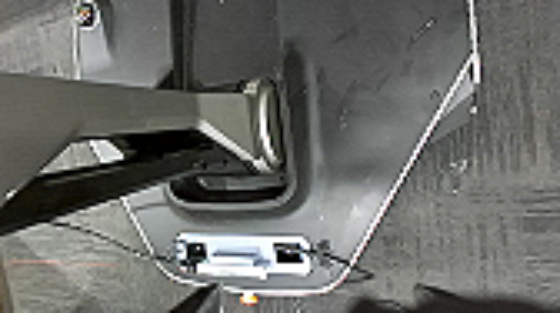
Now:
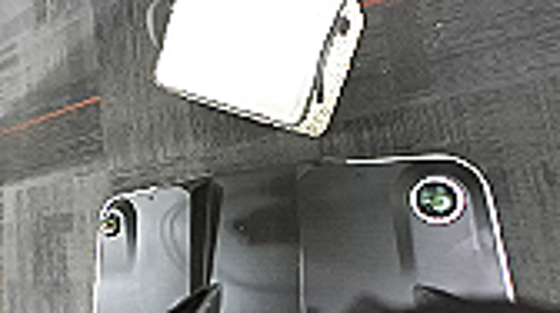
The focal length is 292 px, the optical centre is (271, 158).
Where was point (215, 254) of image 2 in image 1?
[195, 29]
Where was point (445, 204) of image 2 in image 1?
out of view
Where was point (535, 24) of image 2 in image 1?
out of view
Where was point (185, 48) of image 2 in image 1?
out of view
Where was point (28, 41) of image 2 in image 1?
out of view
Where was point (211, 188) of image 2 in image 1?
out of view
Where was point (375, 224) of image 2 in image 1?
out of view
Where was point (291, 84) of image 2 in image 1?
out of view
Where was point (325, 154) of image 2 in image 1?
out of view
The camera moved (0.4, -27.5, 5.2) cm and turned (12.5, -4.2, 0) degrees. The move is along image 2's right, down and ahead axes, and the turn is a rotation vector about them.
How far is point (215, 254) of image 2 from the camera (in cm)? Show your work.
In image 1: (195, 29)
Lens distortion: small
Corrected for the turn = (195, 29) rotated by (-12.5, 4.2, 0) degrees = (222, 101)
Shift in y = 101 − 254 = -153 px
Pixels from centre = 101 − 158 = -57 px
Depth = (focal length × move down − pixels from centre × move ahead) ÷ shift = (292 × (-27.5) − (-57) × 5.2) ÷ (-153) = (-8030 − (-296.4)) ÷ (-153) = -7733.6 ÷ (-153) = 50.5 cm
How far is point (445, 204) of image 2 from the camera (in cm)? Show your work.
In image 1: out of view, so can't triangulate
Depth by eye ≈ 32.7 cm
